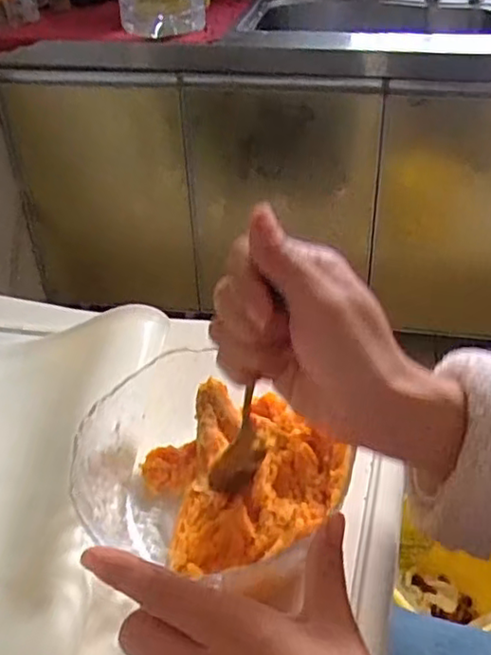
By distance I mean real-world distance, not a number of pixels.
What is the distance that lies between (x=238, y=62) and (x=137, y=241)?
63.3 cm

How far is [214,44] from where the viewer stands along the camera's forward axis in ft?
3.656

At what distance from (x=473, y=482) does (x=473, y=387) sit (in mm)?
45

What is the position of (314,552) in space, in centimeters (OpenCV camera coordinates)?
(3.3, 10.7, 31.8)

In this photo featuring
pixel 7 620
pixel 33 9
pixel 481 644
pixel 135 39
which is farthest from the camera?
pixel 33 9

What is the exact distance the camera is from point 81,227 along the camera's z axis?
1.599m

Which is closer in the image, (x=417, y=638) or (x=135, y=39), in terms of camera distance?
(x=417, y=638)

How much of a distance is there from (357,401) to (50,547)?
19.8cm

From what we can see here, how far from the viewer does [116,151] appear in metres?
1.401

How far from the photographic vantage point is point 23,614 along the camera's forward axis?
13.70 inches

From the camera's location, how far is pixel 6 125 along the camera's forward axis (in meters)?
1.354

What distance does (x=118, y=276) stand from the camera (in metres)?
1.716

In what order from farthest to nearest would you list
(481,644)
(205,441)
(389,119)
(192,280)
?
(192,280) > (389,119) > (481,644) > (205,441)

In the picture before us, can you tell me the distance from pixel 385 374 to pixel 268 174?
1202 millimetres

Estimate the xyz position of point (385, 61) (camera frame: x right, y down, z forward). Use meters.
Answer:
(0.253, -0.481, 1.086)

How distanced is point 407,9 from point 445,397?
1.396 m

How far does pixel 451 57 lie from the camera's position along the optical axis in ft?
3.507

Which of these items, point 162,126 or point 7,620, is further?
point 162,126

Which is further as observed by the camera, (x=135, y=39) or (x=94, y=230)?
(x=94, y=230)

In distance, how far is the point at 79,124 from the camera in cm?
134.6

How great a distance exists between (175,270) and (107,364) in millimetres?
1248

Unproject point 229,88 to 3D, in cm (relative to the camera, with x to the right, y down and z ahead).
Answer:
(-3.1, -46.7, 118.7)

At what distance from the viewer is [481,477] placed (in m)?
0.308
